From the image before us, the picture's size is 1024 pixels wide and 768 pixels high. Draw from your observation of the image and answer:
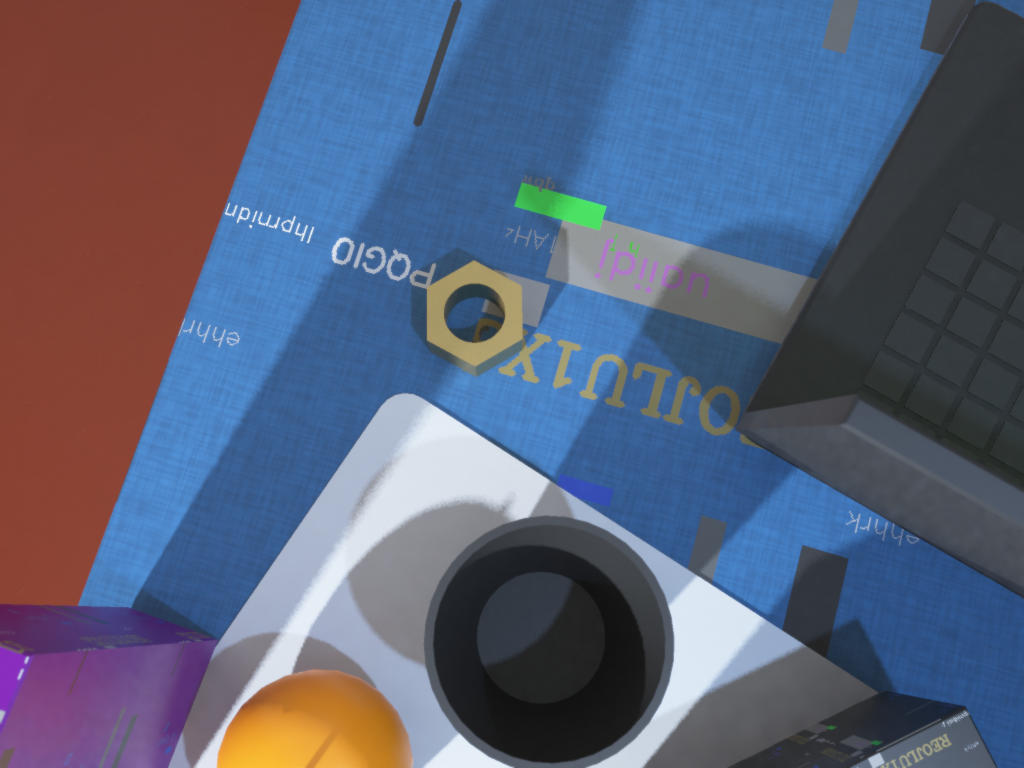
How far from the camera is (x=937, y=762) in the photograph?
35.2cm

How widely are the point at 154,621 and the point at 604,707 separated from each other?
0.174 m

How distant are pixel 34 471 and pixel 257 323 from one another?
0.891 meters

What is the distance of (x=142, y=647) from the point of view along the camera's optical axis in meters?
0.345

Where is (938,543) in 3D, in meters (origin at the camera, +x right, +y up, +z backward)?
(0.162, -0.061, -0.419)

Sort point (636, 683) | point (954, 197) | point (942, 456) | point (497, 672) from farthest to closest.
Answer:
point (954, 197) → point (497, 672) → point (636, 683) → point (942, 456)

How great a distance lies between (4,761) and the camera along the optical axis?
10.59 inches

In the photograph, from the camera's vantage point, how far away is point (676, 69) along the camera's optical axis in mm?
490

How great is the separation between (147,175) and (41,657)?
1.132m

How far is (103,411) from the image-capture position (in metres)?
1.250

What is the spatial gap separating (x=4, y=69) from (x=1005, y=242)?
1.244 meters

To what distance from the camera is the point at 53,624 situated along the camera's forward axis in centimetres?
32.4

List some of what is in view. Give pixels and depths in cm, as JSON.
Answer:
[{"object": "cup", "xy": [549, 643], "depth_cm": 43.3}]

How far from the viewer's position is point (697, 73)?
48.9 centimetres

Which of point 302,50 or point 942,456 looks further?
point 302,50

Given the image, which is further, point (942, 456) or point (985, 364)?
point (985, 364)

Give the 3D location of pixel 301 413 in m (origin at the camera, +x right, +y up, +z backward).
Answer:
(-0.087, -0.012, -0.457)

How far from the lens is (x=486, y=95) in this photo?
487mm
